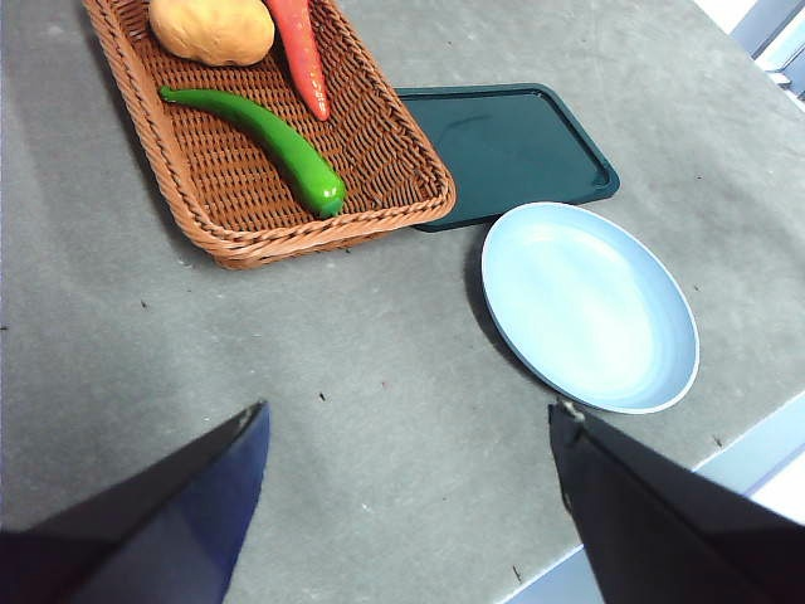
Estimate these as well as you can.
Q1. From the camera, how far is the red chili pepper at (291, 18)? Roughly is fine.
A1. 18 in.

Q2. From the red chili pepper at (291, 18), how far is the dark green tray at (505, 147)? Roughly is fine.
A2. 9 in.

